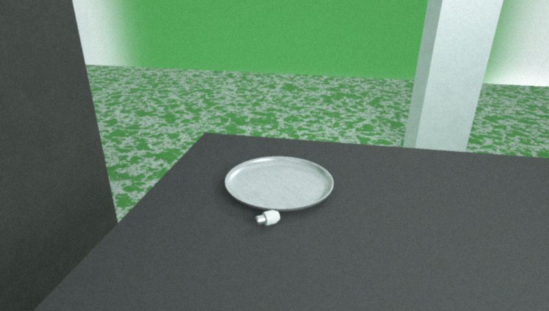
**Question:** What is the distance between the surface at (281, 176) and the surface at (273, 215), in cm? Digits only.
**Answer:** 14.8

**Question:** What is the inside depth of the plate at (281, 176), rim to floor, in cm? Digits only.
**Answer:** 1.2

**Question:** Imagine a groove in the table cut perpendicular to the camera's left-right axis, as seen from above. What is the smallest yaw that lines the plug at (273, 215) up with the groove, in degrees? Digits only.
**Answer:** 65

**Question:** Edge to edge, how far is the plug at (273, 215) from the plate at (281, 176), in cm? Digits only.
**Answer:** 0.5

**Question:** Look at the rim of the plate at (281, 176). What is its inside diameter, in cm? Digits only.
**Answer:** 18.4

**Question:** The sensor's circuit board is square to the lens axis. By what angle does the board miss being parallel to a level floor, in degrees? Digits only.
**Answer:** 65

